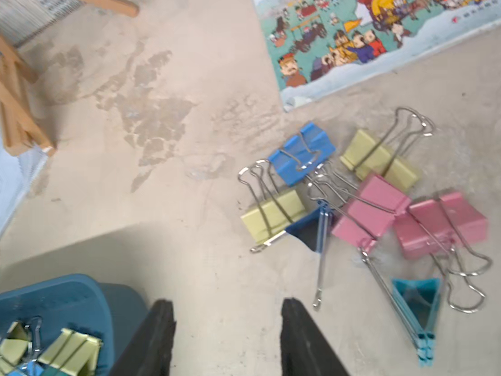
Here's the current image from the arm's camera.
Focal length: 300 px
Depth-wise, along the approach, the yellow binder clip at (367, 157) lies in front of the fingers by 15 centimeters.
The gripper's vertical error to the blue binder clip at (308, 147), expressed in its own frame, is 3 centimeters down.
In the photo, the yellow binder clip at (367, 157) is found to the right of the gripper.
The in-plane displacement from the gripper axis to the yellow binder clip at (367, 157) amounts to 11 centimeters to the right and 3 centimeters down.
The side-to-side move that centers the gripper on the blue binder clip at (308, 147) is 7 centimeters to the right.
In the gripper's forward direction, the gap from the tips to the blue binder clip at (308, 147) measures 17 centimeters.
